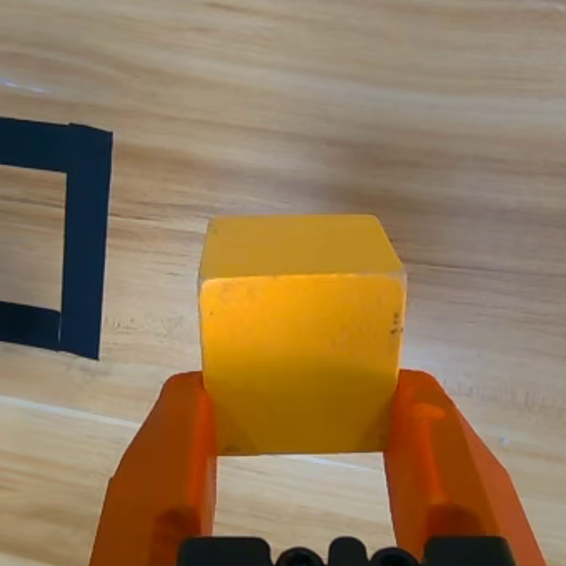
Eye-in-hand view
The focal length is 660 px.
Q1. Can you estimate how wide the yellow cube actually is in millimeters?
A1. About 39 mm

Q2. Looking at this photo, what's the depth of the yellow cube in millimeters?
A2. About 125 mm

